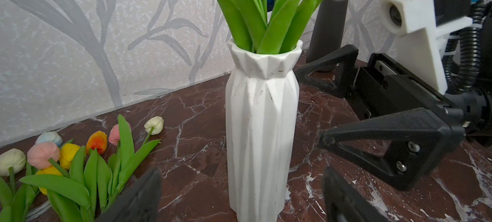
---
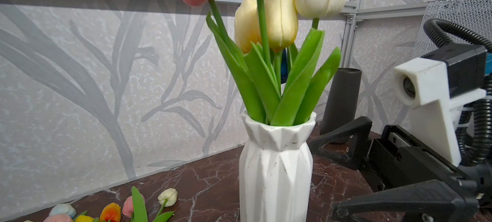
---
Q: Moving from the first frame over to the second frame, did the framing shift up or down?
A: up
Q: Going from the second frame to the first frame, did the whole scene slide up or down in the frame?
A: up
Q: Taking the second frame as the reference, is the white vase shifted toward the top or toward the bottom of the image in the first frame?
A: toward the top
